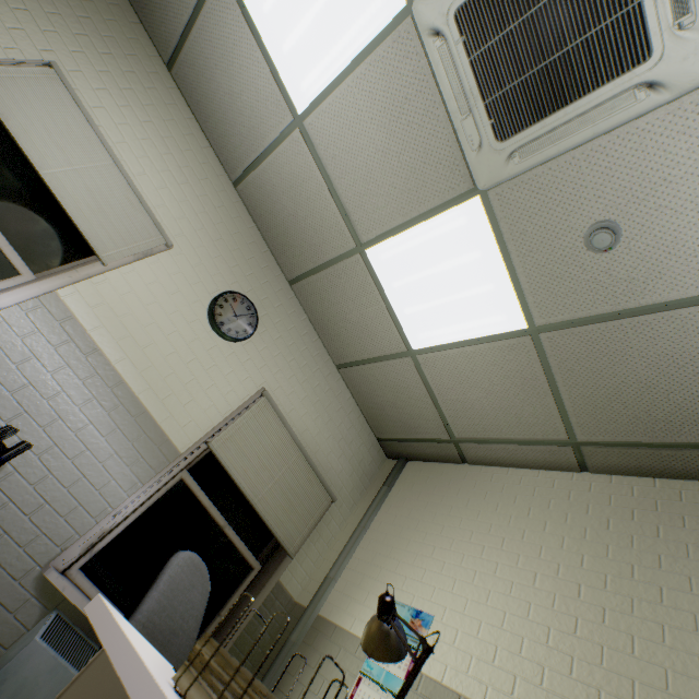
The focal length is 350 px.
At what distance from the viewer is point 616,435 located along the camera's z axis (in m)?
2.45

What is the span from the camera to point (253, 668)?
263 centimetres

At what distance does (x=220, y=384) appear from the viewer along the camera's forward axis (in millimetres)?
2842

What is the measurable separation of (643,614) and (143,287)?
366 cm

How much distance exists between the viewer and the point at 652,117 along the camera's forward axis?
1.59m

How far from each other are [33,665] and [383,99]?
366 cm

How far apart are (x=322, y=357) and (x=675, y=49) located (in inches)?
120

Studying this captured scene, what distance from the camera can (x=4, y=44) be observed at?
7.24ft

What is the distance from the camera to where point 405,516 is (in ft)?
10.6

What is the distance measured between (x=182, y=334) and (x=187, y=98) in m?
2.05

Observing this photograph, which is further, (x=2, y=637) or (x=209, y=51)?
(x=209, y=51)

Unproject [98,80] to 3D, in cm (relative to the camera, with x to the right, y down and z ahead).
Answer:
(-184, -197, 256)

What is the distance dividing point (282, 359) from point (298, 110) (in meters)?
2.00

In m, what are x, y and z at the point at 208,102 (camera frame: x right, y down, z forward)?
(-1.17, -2.04, 2.89)

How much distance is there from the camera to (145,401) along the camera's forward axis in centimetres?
244

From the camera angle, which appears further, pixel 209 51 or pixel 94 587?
pixel 209 51

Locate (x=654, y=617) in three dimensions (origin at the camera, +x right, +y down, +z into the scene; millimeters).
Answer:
(1602, 1407, 1834)

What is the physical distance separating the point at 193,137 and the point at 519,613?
4296 millimetres

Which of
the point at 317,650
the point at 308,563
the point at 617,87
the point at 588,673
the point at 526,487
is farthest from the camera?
the point at 308,563

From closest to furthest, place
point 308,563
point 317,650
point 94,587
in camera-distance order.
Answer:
point 94,587 → point 317,650 → point 308,563

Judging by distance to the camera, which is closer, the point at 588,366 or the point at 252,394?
the point at 588,366

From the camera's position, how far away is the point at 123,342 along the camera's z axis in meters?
2.41

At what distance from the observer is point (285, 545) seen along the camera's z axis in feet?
9.66
